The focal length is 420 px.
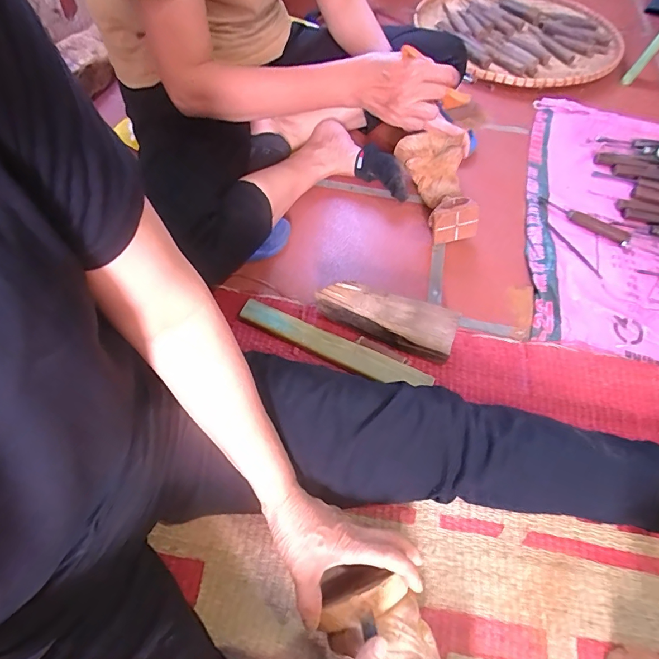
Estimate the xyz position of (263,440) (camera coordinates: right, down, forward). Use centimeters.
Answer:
(-6.2, 10.4, 39.0)

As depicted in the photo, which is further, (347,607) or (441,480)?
(441,480)

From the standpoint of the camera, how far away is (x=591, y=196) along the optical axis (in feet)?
2.454

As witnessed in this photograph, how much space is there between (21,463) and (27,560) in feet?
0.258

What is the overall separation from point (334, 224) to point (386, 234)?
91 millimetres

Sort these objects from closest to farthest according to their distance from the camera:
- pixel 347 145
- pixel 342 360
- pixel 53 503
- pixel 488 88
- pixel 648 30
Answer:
pixel 53 503 → pixel 342 360 → pixel 347 145 → pixel 488 88 → pixel 648 30

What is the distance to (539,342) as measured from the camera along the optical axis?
60.7 centimetres

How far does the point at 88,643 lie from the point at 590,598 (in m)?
0.491

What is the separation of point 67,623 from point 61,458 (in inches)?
7.73

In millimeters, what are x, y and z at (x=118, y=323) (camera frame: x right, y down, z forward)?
(-163, -5, 321)

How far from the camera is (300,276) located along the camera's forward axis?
0.656 m

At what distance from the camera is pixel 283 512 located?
389 mm

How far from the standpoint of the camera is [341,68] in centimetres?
51.7

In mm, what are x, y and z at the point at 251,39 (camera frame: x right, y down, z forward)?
(-123, -455, 653)

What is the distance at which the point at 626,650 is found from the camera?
1.389 feet

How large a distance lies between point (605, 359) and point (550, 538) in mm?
262

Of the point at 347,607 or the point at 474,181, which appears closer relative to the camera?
the point at 347,607

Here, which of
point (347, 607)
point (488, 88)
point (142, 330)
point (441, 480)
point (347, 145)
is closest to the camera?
point (142, 330)

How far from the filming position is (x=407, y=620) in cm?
38.0

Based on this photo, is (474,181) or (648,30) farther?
(648,30)

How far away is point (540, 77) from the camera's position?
877mm

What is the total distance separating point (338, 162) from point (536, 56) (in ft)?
1.960

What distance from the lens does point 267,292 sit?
64.2 cm
